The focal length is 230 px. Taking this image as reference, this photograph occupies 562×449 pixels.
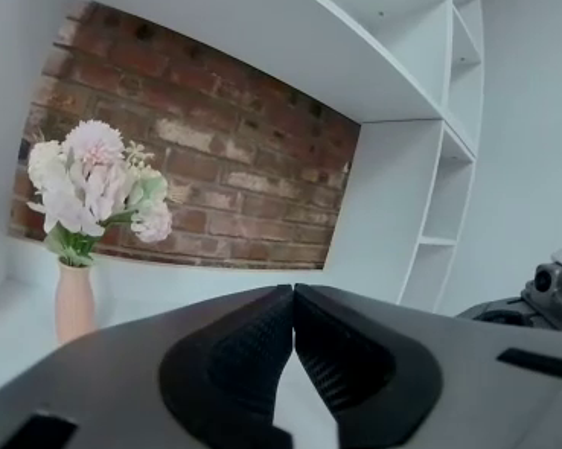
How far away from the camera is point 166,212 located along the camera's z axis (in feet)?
0.723

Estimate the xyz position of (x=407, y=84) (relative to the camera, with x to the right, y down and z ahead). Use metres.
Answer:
(0.210, -0.221, 0.300)

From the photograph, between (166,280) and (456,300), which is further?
(456,300)

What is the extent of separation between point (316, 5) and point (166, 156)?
1.271 ft

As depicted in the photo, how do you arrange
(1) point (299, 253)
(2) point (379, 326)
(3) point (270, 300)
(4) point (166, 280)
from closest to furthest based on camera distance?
(2) point (379, 326) < (3) point (270, 300) < (4) point (166, 280) < (1) point (299, 253)

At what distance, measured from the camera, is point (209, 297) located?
488 mm

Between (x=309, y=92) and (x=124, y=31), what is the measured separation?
0.416 metres

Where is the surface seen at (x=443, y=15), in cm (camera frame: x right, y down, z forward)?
(38.4, -46.0, 31.9)

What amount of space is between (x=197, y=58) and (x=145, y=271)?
0.441 m

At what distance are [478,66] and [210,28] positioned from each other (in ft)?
2.587

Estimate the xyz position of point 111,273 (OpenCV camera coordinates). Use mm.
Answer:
(-304, 101, 378)

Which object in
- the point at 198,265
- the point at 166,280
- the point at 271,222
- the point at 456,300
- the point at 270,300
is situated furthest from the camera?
the point at 456,300

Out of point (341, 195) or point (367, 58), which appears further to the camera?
point (341, 195)

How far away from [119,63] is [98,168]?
1.089ft

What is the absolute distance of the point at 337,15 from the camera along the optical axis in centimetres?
19.5

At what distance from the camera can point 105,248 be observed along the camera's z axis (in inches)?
16.85

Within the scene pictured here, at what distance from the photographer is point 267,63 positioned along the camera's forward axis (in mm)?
364

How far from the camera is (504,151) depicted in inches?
26.08

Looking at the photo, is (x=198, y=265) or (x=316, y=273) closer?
(x=198, y=265)

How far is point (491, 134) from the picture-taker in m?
0.700

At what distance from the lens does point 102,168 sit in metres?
0.175

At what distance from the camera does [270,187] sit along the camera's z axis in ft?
1.894

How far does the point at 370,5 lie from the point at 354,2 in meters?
0.047
